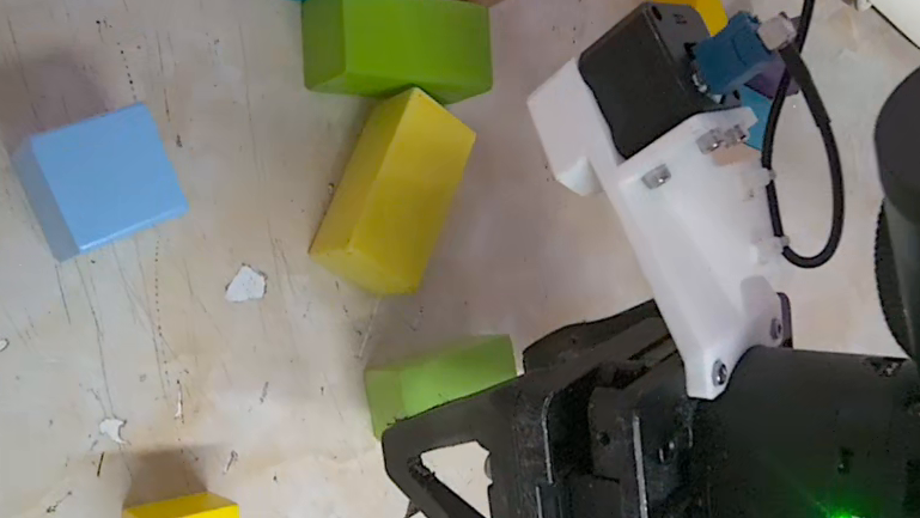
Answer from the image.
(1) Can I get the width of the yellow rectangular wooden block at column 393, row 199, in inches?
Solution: 1.5 in
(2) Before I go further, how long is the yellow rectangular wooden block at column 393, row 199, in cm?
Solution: 6.4 cm
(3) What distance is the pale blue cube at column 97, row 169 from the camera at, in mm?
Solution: 207 mm
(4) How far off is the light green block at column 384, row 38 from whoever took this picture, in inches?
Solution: 10.5 in
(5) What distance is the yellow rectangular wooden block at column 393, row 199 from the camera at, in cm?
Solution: 26.7 cm
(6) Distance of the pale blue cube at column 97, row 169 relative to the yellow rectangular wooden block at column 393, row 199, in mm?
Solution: 91 mm
